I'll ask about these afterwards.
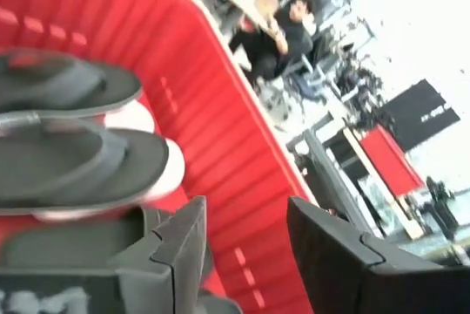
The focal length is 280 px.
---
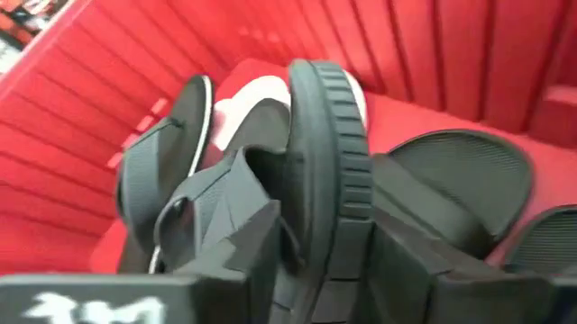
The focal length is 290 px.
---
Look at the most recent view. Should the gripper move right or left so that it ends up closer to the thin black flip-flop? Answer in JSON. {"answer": "left"}
